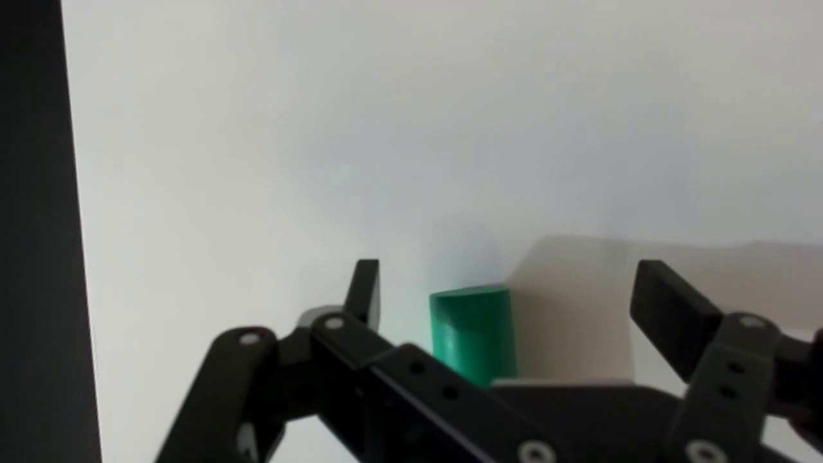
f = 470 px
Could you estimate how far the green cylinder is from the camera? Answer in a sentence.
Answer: Its depth is about 6.1in.
